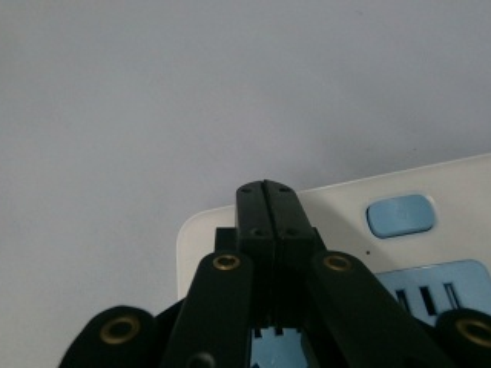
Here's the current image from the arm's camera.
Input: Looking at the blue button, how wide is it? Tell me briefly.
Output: About 1.2 centimeters.
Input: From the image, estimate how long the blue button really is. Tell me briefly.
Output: Best guess, 1.9 centimeters.
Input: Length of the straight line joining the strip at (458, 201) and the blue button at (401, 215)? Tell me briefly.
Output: They're about 1.7 centimeters apart.
